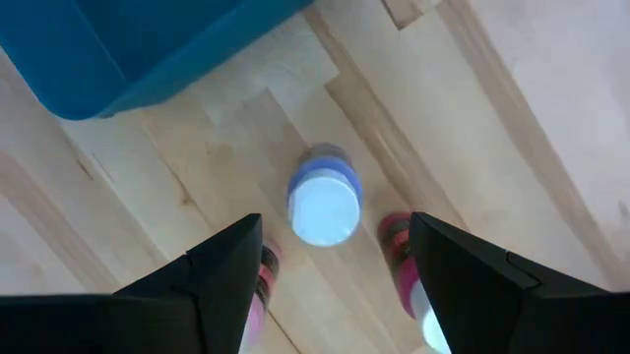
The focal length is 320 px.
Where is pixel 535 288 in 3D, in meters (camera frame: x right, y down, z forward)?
(0.041, 0.021, 0.059)

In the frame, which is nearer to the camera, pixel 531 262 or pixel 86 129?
pixel 531 262

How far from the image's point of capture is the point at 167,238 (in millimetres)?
232

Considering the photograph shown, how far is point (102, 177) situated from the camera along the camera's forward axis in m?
0.226

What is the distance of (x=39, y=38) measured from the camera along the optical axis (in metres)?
0.164

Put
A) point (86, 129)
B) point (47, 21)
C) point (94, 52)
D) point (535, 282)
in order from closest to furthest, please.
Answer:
1. point (535, 282)
2. point (47, 21)
3. point (94, 52)
4. point (86, 129)

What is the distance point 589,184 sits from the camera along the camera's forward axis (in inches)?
8.21

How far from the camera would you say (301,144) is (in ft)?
0.703

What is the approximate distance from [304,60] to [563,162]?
181 mm

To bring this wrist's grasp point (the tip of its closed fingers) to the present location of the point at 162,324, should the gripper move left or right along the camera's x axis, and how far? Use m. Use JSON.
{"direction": "left", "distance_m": 0.033}

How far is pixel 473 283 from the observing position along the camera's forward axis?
7.2cm

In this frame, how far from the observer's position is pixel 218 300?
0.224ft

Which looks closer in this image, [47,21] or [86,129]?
[47,21]

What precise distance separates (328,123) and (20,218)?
0.238 metres

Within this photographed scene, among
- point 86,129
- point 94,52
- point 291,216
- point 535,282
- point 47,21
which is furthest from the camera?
point 86,129

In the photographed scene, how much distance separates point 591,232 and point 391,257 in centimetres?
14.8

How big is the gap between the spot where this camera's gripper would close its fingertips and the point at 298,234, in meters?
0.020

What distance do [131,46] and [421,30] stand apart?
0.612 feet

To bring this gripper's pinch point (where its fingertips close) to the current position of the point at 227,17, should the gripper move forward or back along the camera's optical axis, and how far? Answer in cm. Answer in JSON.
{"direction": "forward", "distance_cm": 2.7}

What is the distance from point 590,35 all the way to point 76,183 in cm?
35.2

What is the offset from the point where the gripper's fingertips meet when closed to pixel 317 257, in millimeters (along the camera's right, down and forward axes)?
(-7, 40, 119)

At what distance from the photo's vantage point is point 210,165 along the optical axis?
221 millimetres

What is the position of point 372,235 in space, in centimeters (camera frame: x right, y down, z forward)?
(4.2, 4.2, 22.4)

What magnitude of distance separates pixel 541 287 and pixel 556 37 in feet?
0.660

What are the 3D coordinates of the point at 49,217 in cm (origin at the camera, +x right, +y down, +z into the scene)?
(-19.4, 3.2, 23.4)

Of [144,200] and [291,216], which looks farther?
[144,200]

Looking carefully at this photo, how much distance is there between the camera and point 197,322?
59 millimetres
